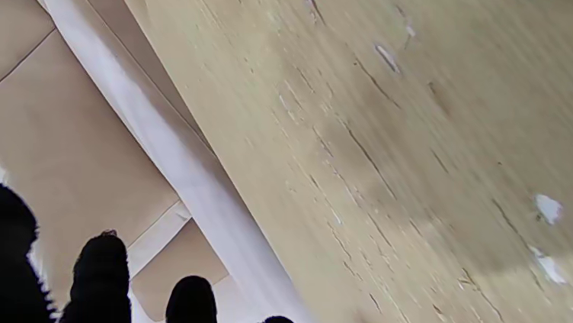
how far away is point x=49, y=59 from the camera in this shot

63.9 centimeters

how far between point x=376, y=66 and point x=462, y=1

5.5 centimeters

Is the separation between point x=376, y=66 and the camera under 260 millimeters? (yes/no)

Yes

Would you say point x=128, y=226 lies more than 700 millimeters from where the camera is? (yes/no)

No

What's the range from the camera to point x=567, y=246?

16.3 centimeters

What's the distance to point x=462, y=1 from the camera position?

14.8 centimeters

